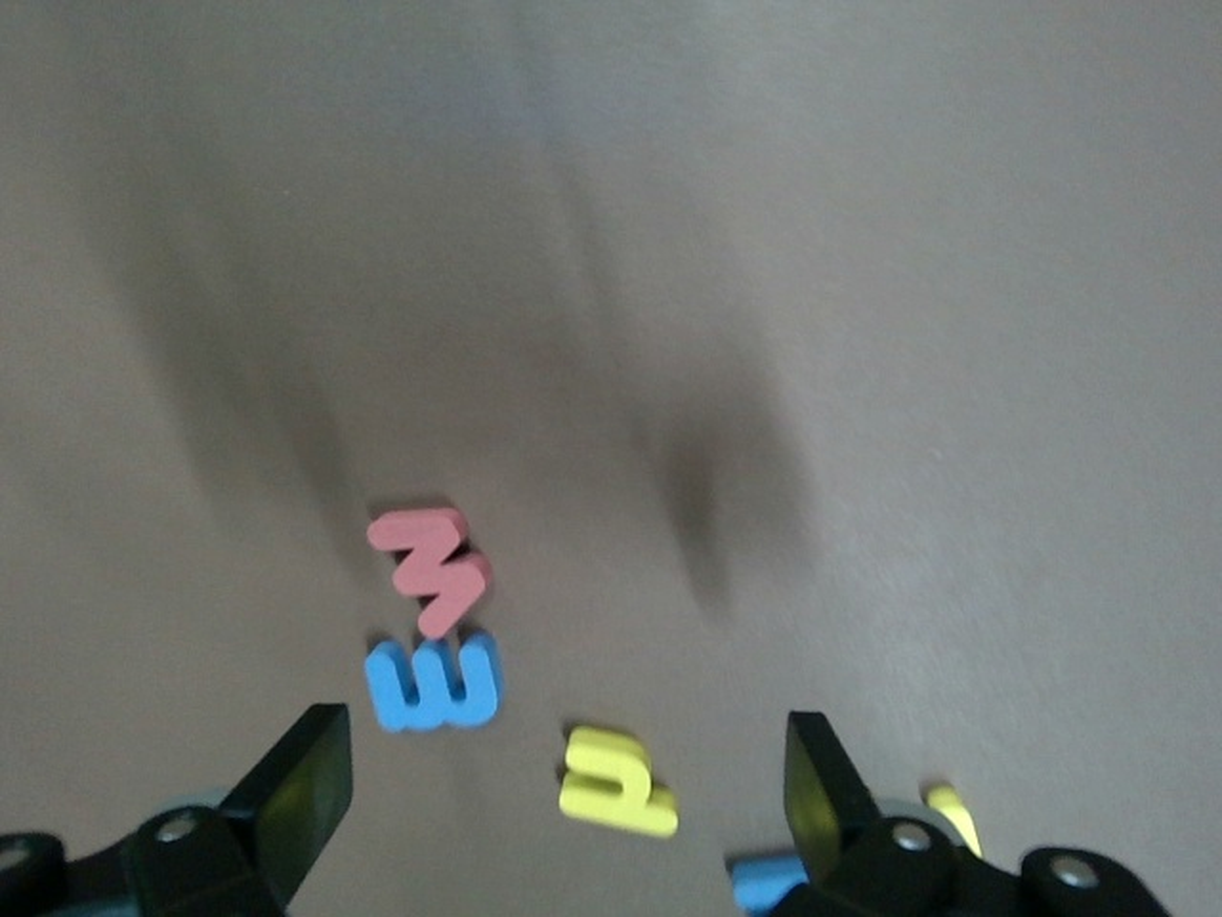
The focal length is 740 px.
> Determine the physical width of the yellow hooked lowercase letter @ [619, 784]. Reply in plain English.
Somewhere near 3.1 centimeters.
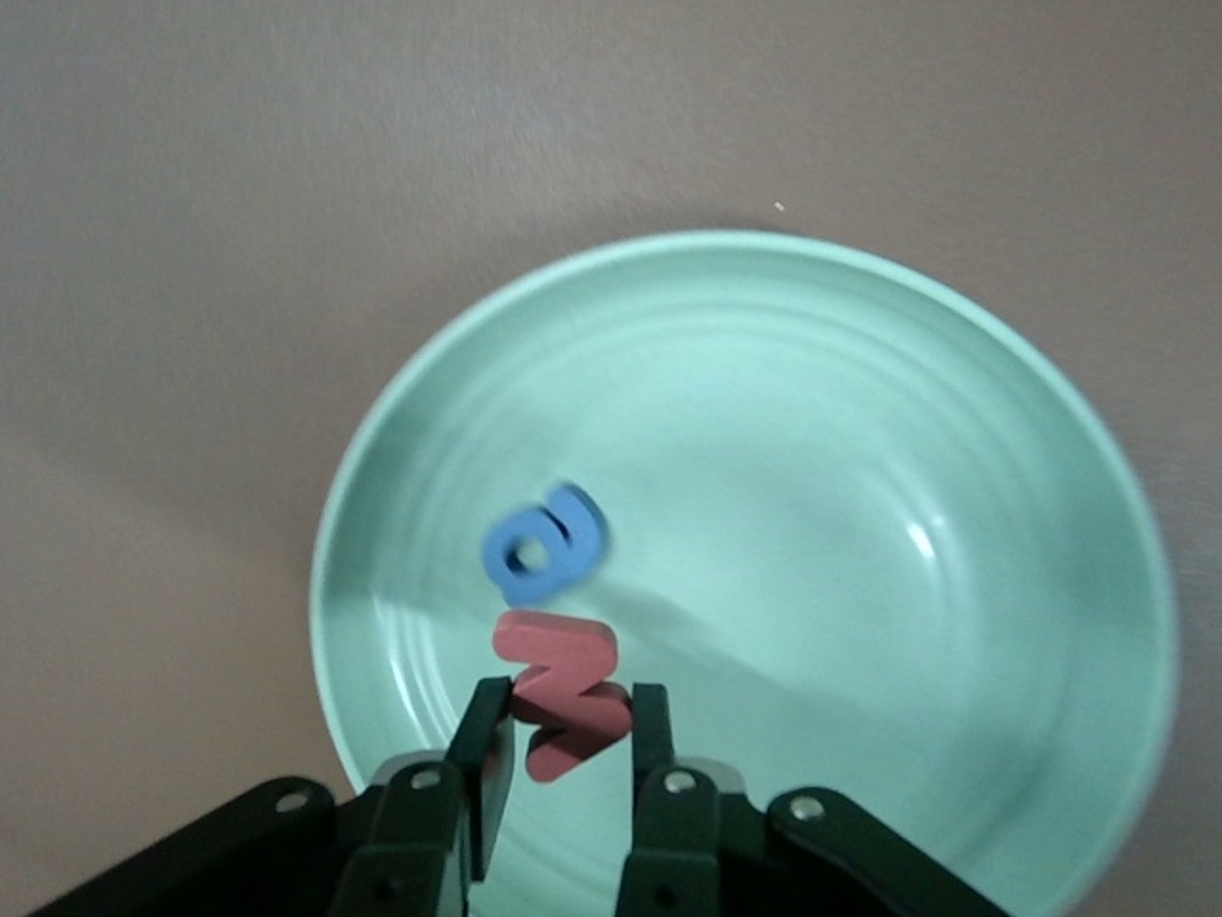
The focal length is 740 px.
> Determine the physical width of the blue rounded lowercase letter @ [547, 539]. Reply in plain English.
Somewhere near 2.3 centimeters.
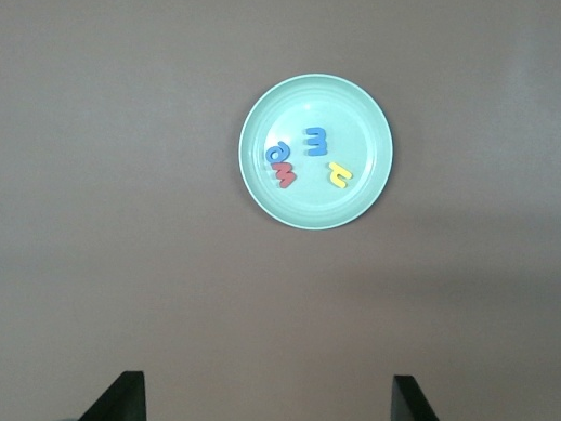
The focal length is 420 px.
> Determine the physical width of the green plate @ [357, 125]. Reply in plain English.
Somewhere near 20.0 centimeters.
